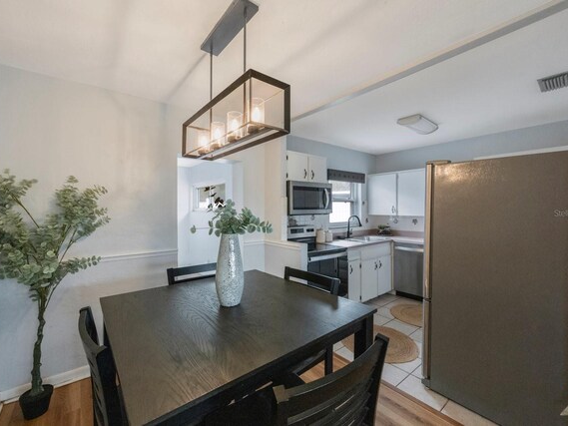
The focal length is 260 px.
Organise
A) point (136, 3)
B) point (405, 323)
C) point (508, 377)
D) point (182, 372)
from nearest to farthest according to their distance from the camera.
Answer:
point (182, 372), point (136, 3), point (508, 377), point (405, 323)

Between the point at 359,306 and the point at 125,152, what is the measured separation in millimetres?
2249

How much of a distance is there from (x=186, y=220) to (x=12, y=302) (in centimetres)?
335

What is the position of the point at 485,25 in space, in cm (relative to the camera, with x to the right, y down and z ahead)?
(113, -105, 150)

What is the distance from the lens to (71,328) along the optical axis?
6.54ft

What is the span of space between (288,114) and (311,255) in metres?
1.88

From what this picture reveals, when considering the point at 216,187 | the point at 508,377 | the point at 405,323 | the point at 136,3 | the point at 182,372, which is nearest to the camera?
the point at 182,372

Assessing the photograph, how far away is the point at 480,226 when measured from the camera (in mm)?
1745

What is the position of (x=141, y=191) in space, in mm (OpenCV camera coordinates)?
(-1317, -202, 2313)

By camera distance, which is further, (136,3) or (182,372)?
(136,3)

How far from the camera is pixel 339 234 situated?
432 cm

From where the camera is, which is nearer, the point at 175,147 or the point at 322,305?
the point at 322,305

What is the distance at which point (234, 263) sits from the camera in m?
1.38

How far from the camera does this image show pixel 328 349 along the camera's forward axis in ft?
5.25

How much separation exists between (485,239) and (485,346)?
2.25 ft

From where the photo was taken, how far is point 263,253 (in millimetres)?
3254

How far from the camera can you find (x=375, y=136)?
374 cm

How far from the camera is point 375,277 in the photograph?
3716mm

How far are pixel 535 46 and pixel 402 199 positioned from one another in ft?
8.79

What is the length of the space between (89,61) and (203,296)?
1806 mm

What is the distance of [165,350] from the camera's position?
975 mm

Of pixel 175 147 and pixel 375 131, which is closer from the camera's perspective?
pixel 175 147

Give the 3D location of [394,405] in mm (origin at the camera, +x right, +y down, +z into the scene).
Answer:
(765, 1342, 1838)
